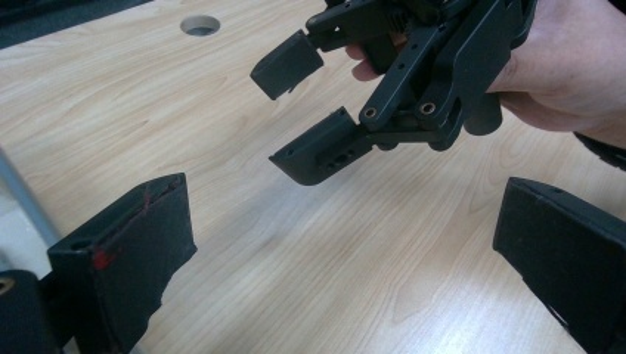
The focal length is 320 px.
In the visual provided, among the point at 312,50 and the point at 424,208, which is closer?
the point at 312,50

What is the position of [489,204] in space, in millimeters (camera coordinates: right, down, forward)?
(165, 25, 299)

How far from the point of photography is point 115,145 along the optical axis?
0.291 meters

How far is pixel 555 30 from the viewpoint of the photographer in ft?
0.464

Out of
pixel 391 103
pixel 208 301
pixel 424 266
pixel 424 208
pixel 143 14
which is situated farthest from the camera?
pixel 143 14

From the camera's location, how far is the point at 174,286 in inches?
8.90

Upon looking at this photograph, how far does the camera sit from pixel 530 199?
0.078 m

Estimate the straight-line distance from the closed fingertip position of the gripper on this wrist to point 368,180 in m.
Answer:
0.191

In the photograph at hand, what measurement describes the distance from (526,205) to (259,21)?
1.424ft

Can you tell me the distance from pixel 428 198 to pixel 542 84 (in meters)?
0.157

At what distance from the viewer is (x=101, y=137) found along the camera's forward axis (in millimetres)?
294

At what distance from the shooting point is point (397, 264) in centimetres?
25.5

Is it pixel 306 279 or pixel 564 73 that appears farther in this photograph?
pixel 306 279

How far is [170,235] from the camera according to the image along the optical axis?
0.262ft

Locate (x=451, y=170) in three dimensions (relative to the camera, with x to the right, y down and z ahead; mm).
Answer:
(137, -7, 318)

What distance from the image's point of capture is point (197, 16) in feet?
1.389

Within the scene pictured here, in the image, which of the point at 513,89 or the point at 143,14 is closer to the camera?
the point at 513,89

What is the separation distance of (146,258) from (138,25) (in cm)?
42.9

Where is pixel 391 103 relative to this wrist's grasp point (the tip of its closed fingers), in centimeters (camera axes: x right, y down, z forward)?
(2.2, -3.7, 1.4)

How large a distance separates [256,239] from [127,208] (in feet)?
0.623

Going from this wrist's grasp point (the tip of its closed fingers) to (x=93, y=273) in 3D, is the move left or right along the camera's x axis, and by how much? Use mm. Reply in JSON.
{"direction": "left", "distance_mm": 49}

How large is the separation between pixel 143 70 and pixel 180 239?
13.28 inches

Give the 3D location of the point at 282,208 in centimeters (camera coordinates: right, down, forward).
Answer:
(-2.6, 2.7, 27.3)

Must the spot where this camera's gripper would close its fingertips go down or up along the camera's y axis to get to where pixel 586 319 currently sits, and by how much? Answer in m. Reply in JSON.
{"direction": "down", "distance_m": 0.022}

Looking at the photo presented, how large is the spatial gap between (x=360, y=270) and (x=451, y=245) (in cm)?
8.3

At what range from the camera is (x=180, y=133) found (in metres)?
0.307

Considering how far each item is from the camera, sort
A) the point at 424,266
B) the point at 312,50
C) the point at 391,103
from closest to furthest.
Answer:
the point at 391,103
the point at 312,50
the point at 424,266
